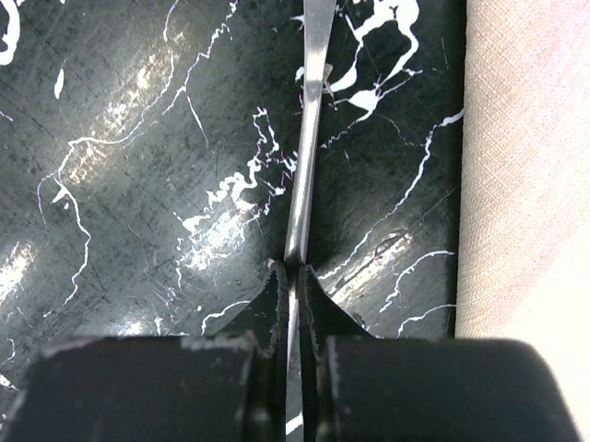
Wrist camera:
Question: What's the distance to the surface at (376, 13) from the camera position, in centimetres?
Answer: Depth: 11.7 cm.

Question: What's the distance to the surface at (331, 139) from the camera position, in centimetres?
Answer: Depth: 13.3 cm.

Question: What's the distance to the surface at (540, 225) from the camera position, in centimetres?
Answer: Depth: 13.7 cm.

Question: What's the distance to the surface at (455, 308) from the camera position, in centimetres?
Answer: Depth: 15.9 cm.

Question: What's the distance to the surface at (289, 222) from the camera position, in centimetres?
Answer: Depth: 14.5 cm.

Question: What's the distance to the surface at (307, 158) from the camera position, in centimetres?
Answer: Depth: 13.4 cm.

